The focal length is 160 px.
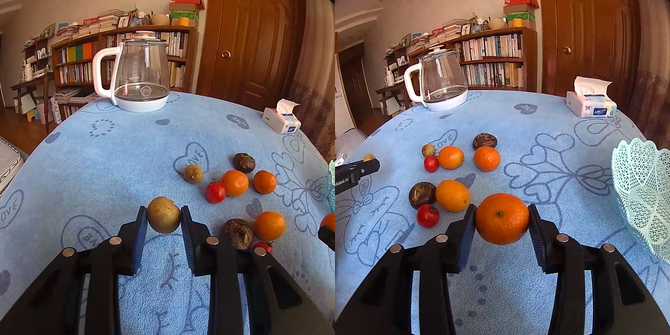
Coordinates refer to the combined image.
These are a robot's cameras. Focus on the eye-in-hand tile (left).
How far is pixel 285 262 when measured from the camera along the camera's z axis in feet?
0.439

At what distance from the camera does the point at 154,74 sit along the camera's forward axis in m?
0.331

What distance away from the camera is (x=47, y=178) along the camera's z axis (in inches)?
7.41

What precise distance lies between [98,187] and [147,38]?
327 mm

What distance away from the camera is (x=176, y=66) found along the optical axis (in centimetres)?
104.2

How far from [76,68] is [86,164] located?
5.725 feet

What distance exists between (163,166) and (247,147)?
0.188m

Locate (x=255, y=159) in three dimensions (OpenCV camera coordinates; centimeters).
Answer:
(17.4, -1.7, 27.8)

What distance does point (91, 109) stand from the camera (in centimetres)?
35.1

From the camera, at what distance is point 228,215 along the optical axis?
18.8 centimetres

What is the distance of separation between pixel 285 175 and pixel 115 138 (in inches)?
13.26

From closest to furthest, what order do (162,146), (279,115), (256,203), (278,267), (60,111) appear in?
1. (278,267)
2. (256,203)
3. (162,146)
4. (279,115)
5. (60,111)

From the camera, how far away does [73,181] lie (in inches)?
7.64

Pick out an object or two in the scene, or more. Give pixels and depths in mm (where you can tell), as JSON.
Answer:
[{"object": "brown fruit", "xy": [163, 214], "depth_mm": 107}, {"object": "bookshelf", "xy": [103, 37]}]

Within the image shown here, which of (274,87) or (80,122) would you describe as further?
(274,87)

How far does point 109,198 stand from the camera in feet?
0.612

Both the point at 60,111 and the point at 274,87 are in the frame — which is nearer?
the point at 274,87

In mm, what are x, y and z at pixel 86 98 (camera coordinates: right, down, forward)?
(-897, -775, 1488)
